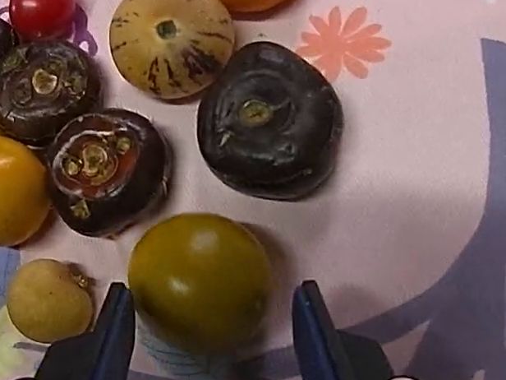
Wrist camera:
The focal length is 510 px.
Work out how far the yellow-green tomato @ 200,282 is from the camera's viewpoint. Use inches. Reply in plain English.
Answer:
Relative to the camera, the yellow-green tomato @ 200,282 sits at a depth of 4.8 inches.
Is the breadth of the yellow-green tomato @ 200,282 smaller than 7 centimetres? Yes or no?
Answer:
Yes.
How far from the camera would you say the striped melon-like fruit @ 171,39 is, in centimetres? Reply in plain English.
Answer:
The striped melon-like fruit @ 171,39 is at a depth of 15.8 centimetres.
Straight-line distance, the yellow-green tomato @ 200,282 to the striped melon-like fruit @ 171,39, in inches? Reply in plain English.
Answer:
The Euclidean distance from the yellow-green tomato @ 200,282 to the striped melon-like fruit @ 171,39 measures 3.1 inches.
